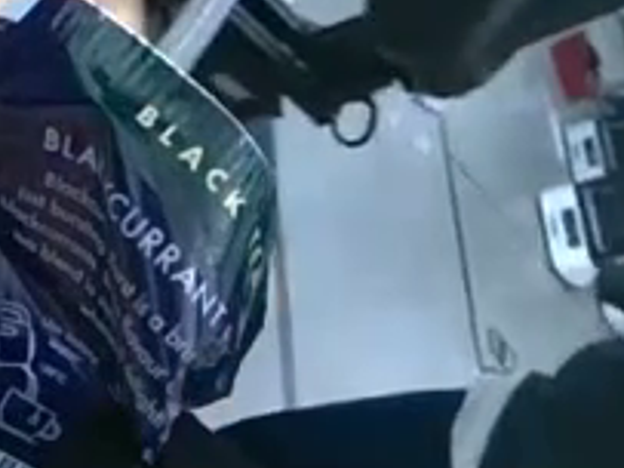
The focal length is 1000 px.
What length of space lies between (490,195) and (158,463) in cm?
377.7

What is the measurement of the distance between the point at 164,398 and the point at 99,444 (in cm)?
1.0

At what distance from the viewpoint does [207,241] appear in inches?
4.09

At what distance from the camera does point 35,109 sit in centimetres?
10.5

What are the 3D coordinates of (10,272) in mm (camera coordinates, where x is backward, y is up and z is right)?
(-105, -4, -33)

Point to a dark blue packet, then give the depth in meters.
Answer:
(50, 327), 0.104 meters

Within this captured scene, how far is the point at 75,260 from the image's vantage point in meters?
0.103

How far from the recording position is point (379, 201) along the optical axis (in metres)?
3.305

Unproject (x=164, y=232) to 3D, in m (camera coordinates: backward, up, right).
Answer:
(-0.103, 0.000, -0.015)

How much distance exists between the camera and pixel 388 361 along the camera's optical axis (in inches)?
120.38

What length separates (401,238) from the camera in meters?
3.366

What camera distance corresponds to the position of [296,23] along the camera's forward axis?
900mm

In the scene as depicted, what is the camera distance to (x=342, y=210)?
3053mm
